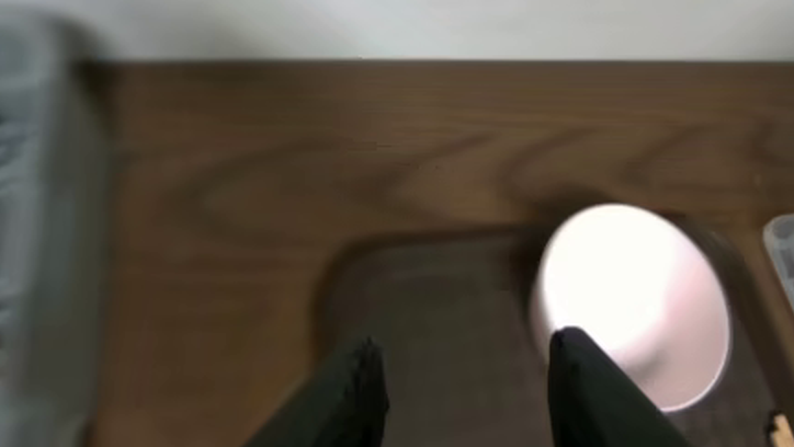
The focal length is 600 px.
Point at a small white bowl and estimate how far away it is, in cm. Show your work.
Position in the image: (627, 286)
Opposite edges: (542, 255), (731, 347)
Apparent size = sqrt((731 - 542)^2 + (347 - 255)^2) = 210 px
True size ≈ 12.2 cm
Distance from the camera = focal length * true size / apparent size = 600 * 12.2 / 210 = 34.9 cm
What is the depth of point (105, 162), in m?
0.34
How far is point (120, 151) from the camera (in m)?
0.35
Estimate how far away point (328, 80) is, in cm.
41.4
